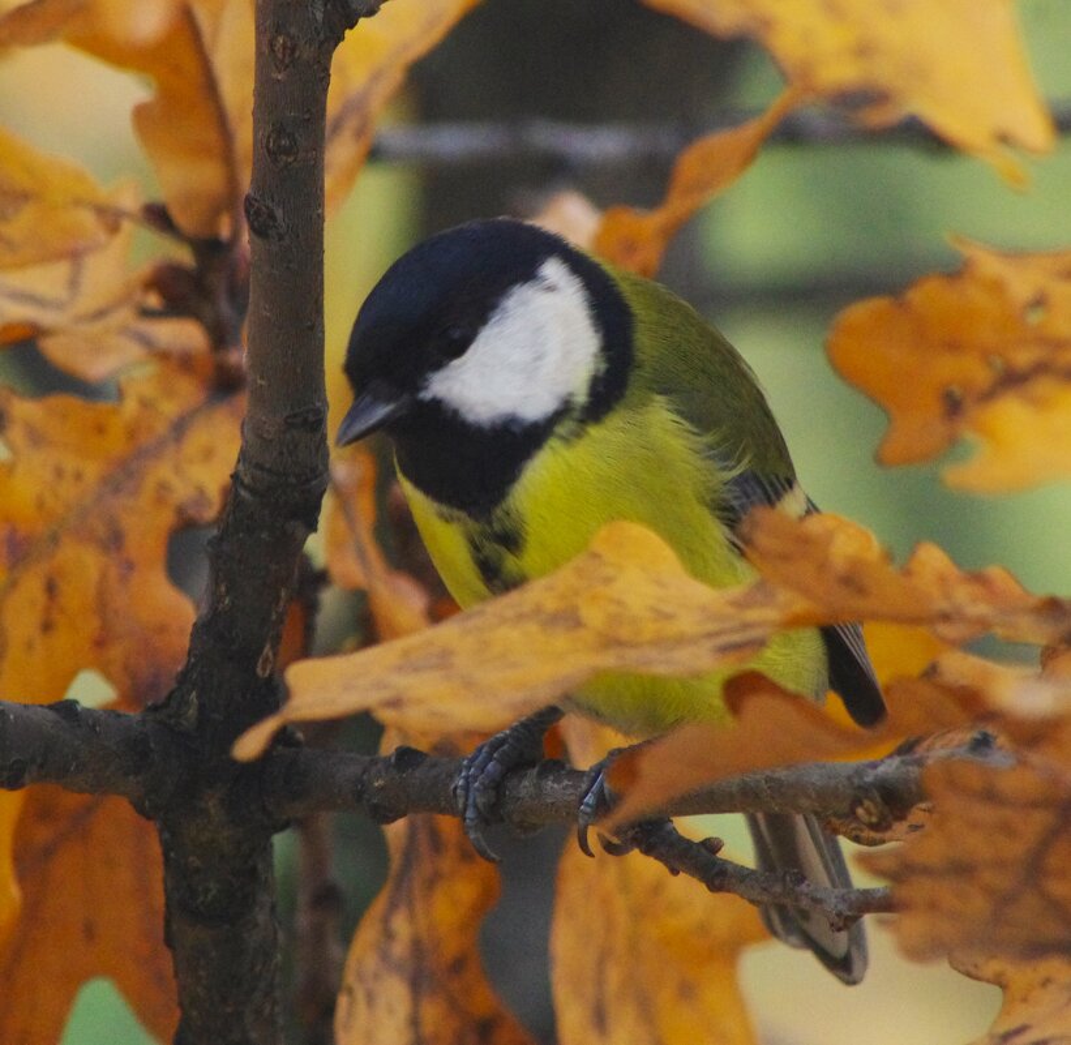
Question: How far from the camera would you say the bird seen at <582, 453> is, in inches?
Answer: approx. 11.5 in

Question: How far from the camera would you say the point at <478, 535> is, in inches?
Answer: approx. 11.5 in

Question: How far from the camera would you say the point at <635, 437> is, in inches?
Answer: approx. 11.7 in

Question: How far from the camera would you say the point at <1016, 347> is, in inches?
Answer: approx. 9.7 in

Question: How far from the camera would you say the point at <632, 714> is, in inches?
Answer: approx. 11.7 in

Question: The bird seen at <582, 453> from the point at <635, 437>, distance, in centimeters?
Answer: approx. 0.8 cm

